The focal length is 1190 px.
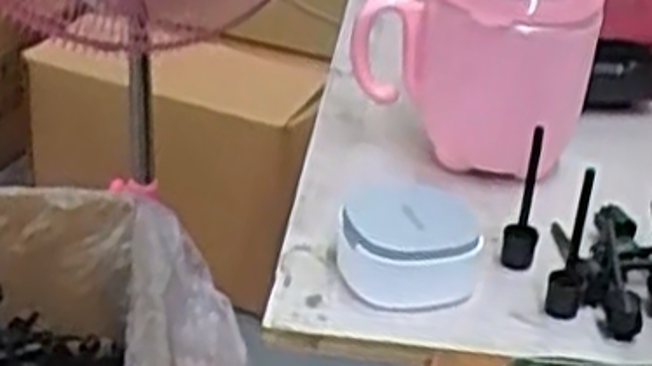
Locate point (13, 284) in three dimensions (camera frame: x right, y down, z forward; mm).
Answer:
(-278, 92, 1089)

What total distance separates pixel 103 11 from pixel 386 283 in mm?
657

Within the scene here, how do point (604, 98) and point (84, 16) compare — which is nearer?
point (604, 98)

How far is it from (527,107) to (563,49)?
0.04 metres

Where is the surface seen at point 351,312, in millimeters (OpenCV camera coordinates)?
(10, 50, 454)

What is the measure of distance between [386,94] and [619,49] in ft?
0.53

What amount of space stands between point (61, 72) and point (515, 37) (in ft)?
4.09

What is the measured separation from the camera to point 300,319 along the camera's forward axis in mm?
454

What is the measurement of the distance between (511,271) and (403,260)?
0.07 m

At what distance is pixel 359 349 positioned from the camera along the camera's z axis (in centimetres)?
45.1

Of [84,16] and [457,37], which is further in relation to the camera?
[84,16]

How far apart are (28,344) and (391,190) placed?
608 millimetres

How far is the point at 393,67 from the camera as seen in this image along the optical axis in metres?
0.58

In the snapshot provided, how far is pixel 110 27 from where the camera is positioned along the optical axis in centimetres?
107.2

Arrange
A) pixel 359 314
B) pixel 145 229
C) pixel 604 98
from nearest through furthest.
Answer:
pixel 359 314 < pixel 604 98 < pixel 145 229

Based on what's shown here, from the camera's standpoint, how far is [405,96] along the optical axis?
1.932 ft

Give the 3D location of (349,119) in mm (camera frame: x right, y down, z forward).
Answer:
(13, -33, 619)

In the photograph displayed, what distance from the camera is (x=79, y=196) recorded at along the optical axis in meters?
1.05

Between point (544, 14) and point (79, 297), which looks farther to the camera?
point (79, 297)

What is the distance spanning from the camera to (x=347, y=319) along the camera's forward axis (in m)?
0.45

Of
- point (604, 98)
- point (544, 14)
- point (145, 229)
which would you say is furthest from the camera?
point (145, 229)

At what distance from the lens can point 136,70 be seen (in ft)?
3.69

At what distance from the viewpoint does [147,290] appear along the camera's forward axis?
0.93 metres
